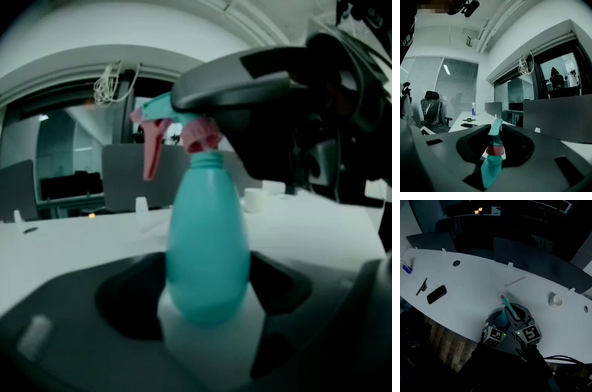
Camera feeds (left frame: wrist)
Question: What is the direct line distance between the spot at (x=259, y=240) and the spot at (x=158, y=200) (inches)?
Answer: 14.2 in.

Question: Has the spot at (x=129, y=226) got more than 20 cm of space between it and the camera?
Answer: Yes.

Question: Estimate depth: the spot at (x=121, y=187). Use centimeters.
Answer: 37.6 cm.

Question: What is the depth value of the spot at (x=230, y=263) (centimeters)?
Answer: 6.0 cm.

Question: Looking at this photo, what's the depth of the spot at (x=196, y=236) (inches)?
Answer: 2.5 in.

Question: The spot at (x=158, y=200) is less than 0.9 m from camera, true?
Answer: Yes.

